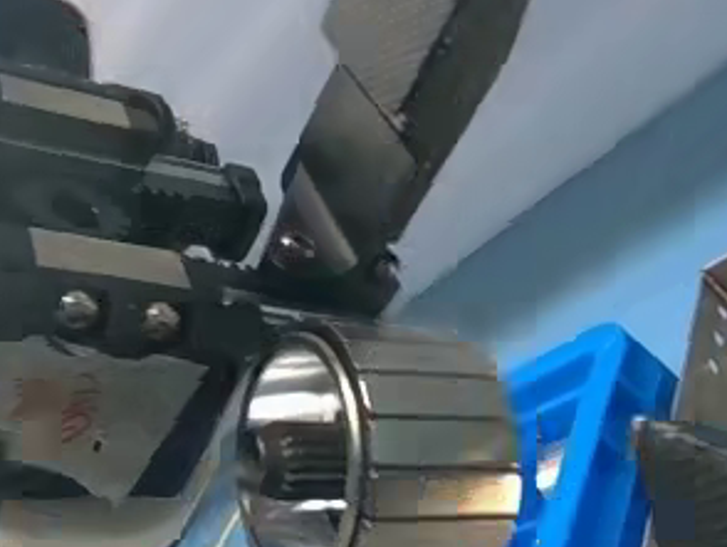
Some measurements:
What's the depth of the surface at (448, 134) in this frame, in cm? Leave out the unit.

11.9

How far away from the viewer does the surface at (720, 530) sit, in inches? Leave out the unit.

3.6

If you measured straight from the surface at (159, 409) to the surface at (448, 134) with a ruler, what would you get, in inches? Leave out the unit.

2.0

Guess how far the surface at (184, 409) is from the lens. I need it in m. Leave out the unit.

0.131

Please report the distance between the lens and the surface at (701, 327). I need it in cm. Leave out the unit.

40.6

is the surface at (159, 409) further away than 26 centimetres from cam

No

